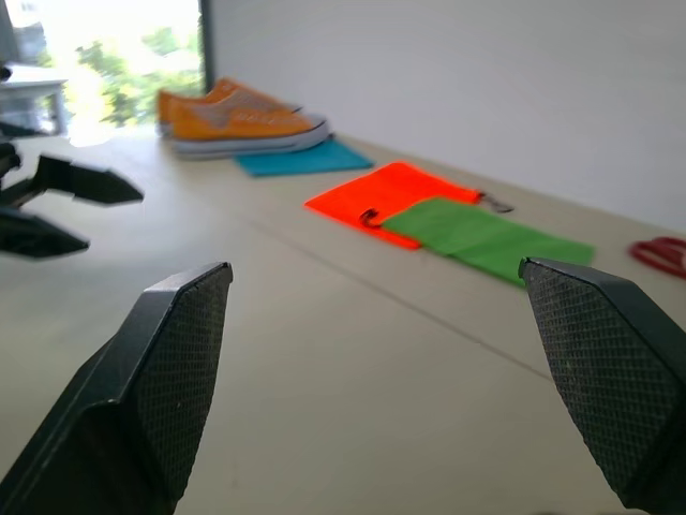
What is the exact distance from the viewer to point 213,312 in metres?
0.086

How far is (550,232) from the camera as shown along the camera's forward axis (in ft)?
1.655

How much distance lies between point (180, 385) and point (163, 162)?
0.685 meters

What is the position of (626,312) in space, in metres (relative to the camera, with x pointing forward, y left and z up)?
(0.067, -0.047, -0.009)

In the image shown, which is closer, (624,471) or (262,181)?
(624,471)

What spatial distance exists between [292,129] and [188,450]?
0.684m

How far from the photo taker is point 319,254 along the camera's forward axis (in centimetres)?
42.3

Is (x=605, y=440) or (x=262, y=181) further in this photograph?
(x=262, y=181)

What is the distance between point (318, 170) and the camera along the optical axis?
669mm

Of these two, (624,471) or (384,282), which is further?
(384,282)

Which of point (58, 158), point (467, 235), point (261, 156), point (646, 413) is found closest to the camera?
point (646, 413)

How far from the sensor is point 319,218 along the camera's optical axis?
0.501 m

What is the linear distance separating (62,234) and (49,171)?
0.060 m

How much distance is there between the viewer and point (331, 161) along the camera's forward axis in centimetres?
70.2

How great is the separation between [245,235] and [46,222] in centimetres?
20.0

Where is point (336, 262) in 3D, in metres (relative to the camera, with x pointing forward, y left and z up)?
(0.411, 0.001, -0.005)

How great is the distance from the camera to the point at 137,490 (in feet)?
0.200

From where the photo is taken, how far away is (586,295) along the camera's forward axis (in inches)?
2.98

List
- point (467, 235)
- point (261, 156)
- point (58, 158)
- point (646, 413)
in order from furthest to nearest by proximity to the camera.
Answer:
point (261, 156), point (467, 235), point (58, 158), point (646, 413)

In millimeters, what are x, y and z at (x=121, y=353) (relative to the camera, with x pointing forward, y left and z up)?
(62, 32, -14)

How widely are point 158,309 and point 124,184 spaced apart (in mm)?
290

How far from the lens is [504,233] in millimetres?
489

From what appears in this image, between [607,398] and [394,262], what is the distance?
34.8 cm
